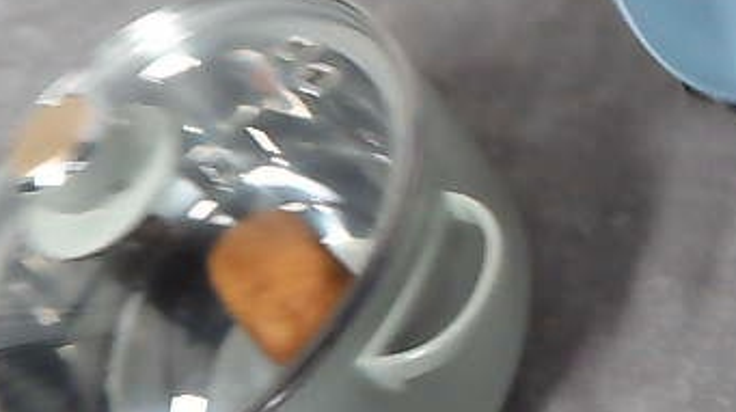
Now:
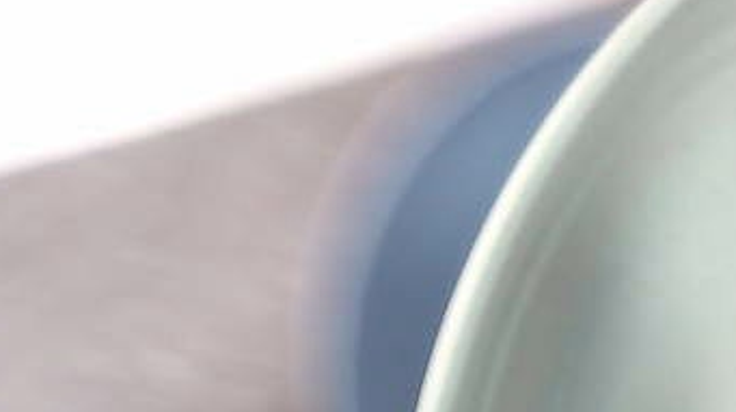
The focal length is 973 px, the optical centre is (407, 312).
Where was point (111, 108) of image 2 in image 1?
out of view
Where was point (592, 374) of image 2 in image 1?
out of view
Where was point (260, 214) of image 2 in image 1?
out of view
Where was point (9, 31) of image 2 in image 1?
out of view
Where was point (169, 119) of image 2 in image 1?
out of view
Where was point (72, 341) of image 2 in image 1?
out of view
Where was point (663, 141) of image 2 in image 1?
out of view
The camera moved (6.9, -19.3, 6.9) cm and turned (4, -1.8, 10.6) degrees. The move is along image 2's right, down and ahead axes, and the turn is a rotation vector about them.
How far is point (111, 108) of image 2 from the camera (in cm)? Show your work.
In image 1: out of view, so can't triangulate
Depth: about 74.5 cm
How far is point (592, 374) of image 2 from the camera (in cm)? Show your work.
In image 1: out of view, so can't triangulate
Depth: about 15.0 cm
